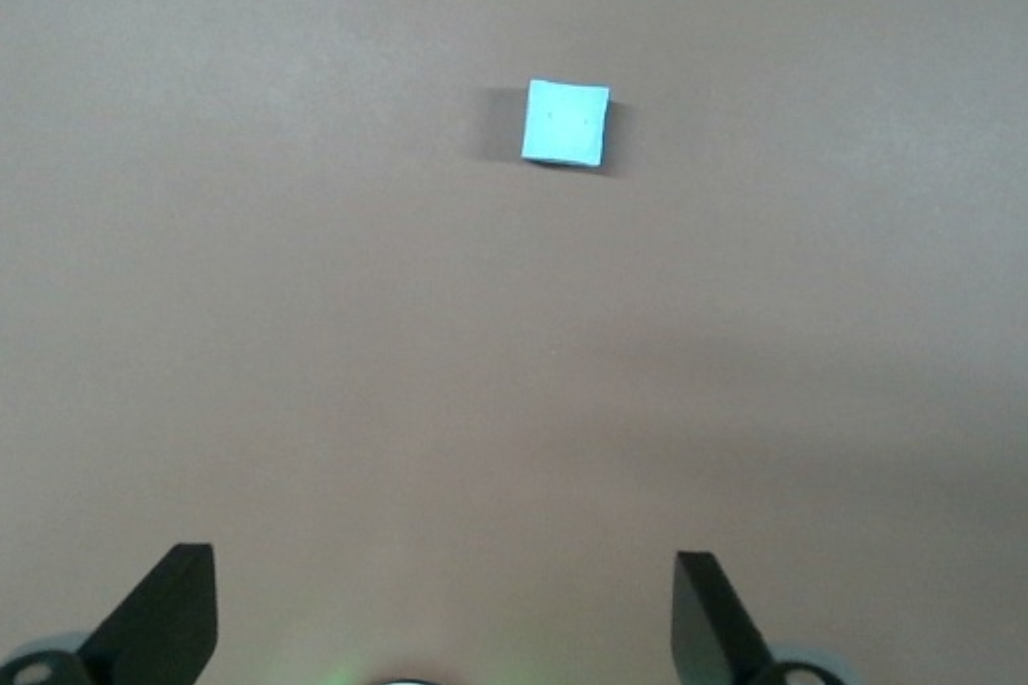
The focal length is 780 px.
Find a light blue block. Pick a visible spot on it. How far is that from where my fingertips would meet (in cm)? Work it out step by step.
Where the fingertips would meet: pixel (445, 596), depth ≈ 16.4 cm
Light blue block: pixel (565, 113), depth ≈ 60.0 cm
Ahead = object depth - fingertip depth = 60.0 - 16.4 = 43.6 cm
Right of the fingertips ≈ 6.5 cm
Down from the fingertips ≈ -20.7 cm
Straight-line distance = √(ahead² + right² + down²) = √(43.6² + 6.5² + (-20.7)²) = 48.7 cm
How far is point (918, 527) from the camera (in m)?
0.705
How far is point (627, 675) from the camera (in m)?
0.736
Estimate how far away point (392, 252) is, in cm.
67.8
